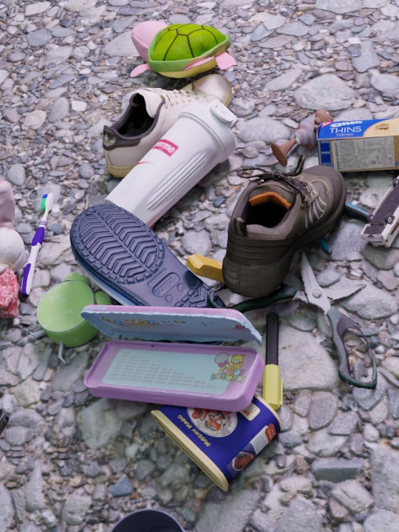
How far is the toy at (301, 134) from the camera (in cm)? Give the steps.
Edges: (275, 157), (332, 116)
Real size across the view ≈ 10.1 cm
Apparent size = √((332 - 275)² + (157 - 116)²) = 70 px
Focal length ≈ 680 px
Distance = focal length · real size / apparent size = 680 · 10.1 / 70 = 98.1 cm
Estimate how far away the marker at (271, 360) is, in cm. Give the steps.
Edges: (272, 311), (272, 408)
Real size across the view ≈ 11.3 cm
Apparent size = 408 - 311 = 97 px
Distance = focal length · real size / apparent size = 680 · 11.3 / 97 = 79.2 cm
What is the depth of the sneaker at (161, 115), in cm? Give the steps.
Edges: (106, 169), (230, 83)
Real size across the view ≈ 23.0 cm
Apparent size = √((230 - 106)² + (169 - 83)²) = 151 px
Distance = focal length · real size / apparent size = 680 · 23.0 / 151 = 103.6 cm
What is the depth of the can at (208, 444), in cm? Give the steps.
Edges: (152, 410), (228, 487)
Real size across the view ≈ 12.0 cm
Apparent size = √((228 - 152)² + (487 - 410)²) = 108 px
Distance = focal length · real size / apparent size = 680 · 12.0 / 108 = 75.6 cm
